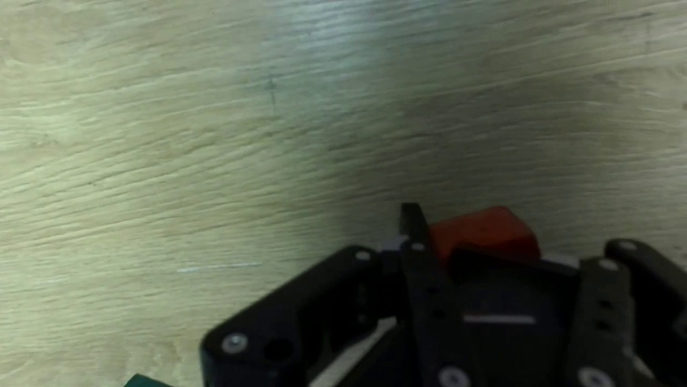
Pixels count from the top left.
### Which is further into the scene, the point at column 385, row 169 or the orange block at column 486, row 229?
The point at column 385, row 169 is the farther one.

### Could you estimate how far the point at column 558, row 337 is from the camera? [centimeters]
8.1 centimeters, roughly.

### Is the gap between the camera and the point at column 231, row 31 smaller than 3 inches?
No.

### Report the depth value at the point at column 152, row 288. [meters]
I'd estimate 0.195 meters.

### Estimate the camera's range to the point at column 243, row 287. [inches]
Roughly 7.5 inches.

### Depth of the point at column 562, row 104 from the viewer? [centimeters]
Looks like 16.3 centimeters.

